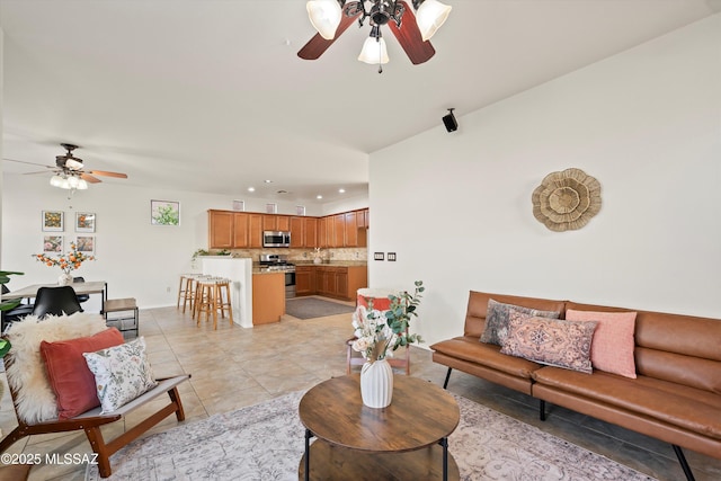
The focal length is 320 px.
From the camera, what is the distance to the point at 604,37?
2.33 metres

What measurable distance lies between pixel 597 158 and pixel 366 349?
251 centimetres

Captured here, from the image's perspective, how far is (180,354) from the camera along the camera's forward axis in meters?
3.92

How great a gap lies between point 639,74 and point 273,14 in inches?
109

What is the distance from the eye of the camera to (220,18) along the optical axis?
2.03 meters

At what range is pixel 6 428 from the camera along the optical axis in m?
2.32

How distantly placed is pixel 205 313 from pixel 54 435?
4.08 meters

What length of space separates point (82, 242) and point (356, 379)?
22.7 ft

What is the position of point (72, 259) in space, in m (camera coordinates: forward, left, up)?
(4.41, 4.02, -0.27)

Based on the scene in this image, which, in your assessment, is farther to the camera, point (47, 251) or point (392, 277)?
point (47, 251)

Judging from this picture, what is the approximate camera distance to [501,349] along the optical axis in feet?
8.52

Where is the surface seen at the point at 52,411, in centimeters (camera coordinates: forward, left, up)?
(184, 179, -100)

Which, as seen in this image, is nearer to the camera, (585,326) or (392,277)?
(585,326)

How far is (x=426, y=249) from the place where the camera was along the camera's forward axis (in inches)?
159

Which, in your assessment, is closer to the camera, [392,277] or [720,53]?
[720,53]

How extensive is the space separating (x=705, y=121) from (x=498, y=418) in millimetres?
2557

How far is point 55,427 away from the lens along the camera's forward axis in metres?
1.80

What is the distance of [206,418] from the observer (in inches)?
95.7

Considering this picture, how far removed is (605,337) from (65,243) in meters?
8.41

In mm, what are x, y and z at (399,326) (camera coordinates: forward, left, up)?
(1749, -215, -474)

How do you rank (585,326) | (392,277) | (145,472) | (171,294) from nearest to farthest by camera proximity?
(145,472) < (585,326) < (392,277) < (171,294)

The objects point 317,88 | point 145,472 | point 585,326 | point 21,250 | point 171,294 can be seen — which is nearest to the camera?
point 145,472

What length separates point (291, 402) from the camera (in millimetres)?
2662
